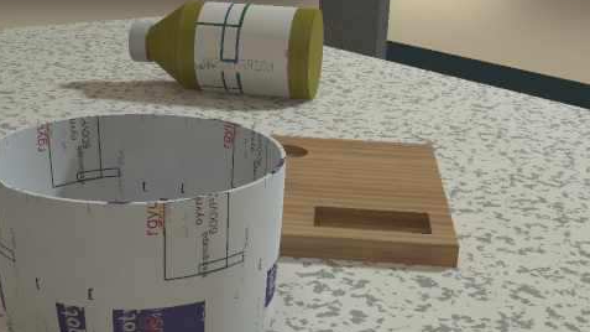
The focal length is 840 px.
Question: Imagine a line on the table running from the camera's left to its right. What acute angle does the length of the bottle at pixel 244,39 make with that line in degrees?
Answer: 11

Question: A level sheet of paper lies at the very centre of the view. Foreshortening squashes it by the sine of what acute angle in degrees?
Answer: 18

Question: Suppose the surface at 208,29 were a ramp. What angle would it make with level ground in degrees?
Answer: 57

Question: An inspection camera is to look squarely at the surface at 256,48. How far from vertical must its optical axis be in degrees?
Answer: 78

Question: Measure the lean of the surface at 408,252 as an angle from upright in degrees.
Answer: 0

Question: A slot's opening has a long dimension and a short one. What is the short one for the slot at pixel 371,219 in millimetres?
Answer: 26

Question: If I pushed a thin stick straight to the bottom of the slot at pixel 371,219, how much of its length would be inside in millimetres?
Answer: 8

